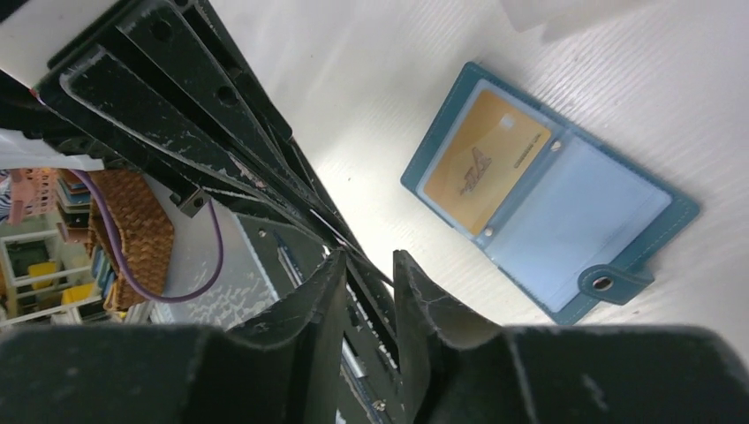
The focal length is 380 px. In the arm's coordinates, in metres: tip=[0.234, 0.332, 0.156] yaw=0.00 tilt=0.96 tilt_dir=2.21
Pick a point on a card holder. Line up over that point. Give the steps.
Card holder: pixel (563, 211)
Spot straight below the gripper: (504, 211)
Offset right in the picture ≈ 0.036 m
Offset up in the picture ≈ 0.003 m
Picture right, in the arm's axes = (cos(yaw), sin(yaw)) = (cos(0.00), sin(0.00)) = (1.000, 0.000)
Picture up, in the arm's axes = (-sin(yaw), cos(yaw)) = (0.000, 1.000)
Move = offset right × picture right + offset up × picture up = 0.036 × (1.000, 0.000) + 0.003 × (0.000, 1.000) = (0.036, 0.003) m
Goal = tip + move = (0.234, 0.332) + (0.036, 0.003) = (0.270, 0.335) m
Distance to move = √(0.036² + 0.003²) = 0.036 m
Already lined up (within 0.02 m)? 0.036 ≥ 0.02, so no
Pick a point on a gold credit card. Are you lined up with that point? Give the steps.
Gold credit card: pixel (497, 141)
Spot straight below the gripper: (504, 211)
Offset right in the picture ≈ -0.006 m
Offset up in the picture ≈ 0.045 m
Picture right, in the arm's axes = (cos(yaw), sin(yaw)) = (cos(0.00), sin(0.00)) = (1.000, 0.000)
Picture up, in the arm's axes = (-sin(yaw), cos(yaw)) = (0.000, 1.000)
Move = offset right × picture right + offset up × picture up = -0.006 × (1.000, 0.000) + 0.045 × (0.000, 1.000) = (-0.006, 0.045) m
Goal = tip + move = (0.234, 0.332) + (-0.006, 0.045) = (0.228, 0.377) m
Distance to move = √((-0.006)² + 0.045²) = 0.045 m
Lined up (within 0.02 m)? 0.045 ≥ 0.02, so no
